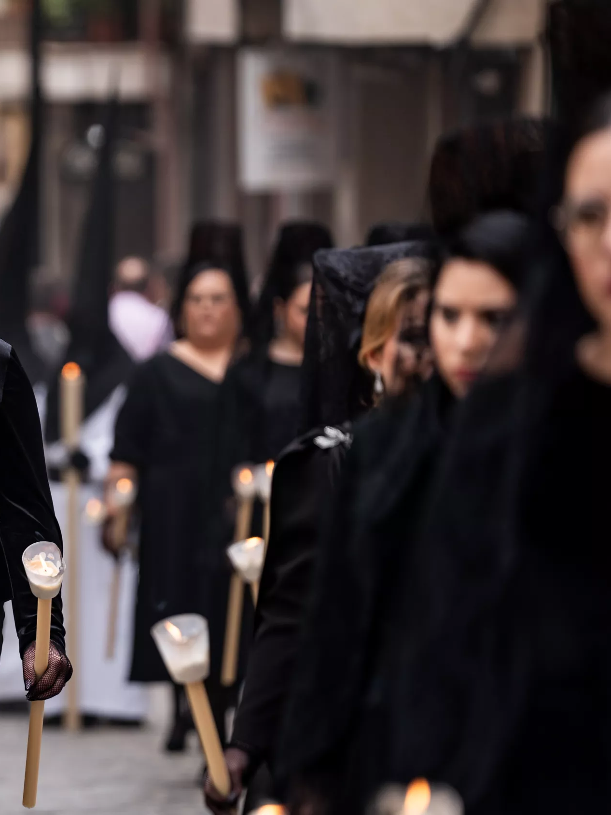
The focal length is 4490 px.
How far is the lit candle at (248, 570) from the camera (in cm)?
1158.6
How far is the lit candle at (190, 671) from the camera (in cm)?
928.1
